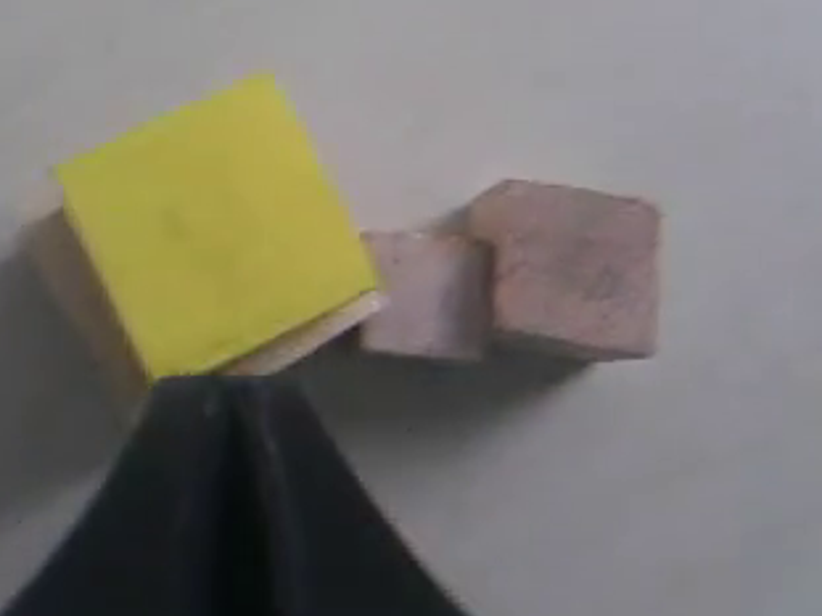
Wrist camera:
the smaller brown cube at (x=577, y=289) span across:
4.9 cm
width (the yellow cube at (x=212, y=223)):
5.7 cm
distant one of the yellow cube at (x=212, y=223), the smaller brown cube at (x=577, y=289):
the smaller brown cube
